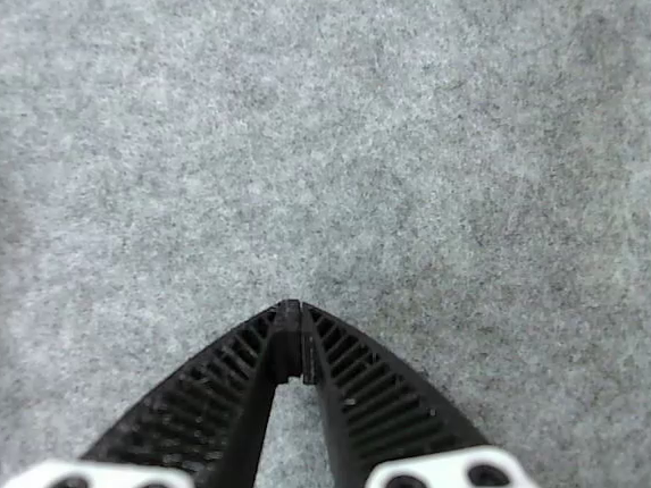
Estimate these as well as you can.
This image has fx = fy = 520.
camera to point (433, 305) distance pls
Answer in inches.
5 inches.
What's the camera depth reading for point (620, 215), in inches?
5 inches.
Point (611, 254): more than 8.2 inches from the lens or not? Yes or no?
No.
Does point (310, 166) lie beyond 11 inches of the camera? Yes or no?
No.
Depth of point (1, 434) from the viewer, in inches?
6 inches.
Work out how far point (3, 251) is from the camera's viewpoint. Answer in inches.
6 inches.
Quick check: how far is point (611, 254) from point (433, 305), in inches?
2 inches.
